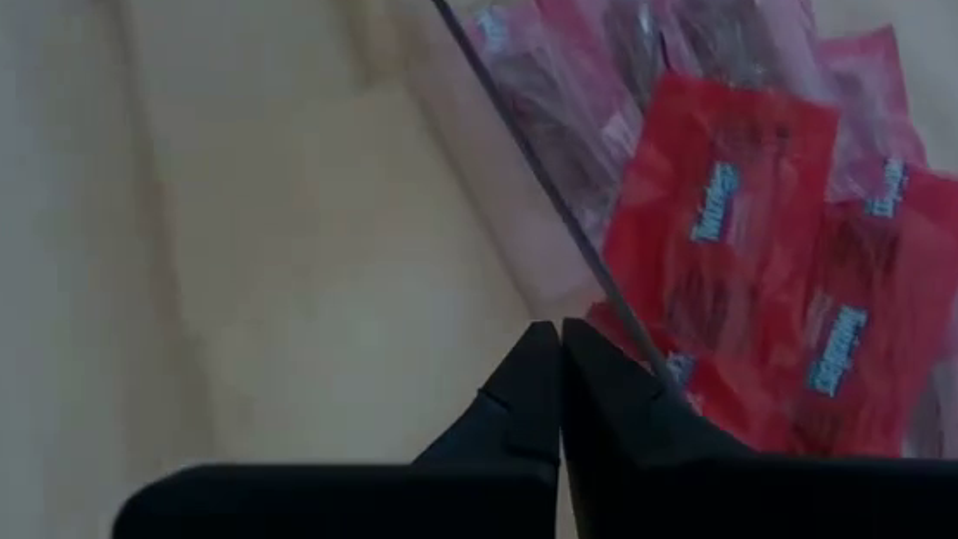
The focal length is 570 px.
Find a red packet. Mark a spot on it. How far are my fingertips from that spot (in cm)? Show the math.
Where the fingertips would meet: pixel (544, 343), depth: about 10.9 cm
Red packet: pixel (896, 237), depth: about 14.6 cm
Forward = object depth - fingertip depth = 14.6 - 10.9 = 3.7 cm
Right of the fingertips: about 9.6 cm
Down from the fingertips: about -2.1 cm
Straight-line distance = sqrt(forward^2 + right^2 + down^2) = sqrt(3.7^2 + 9.6^2 + (-2.1)^2) = 10.5 cm
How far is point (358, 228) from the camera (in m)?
0.175
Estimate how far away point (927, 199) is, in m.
0.150
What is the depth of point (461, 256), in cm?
17.3
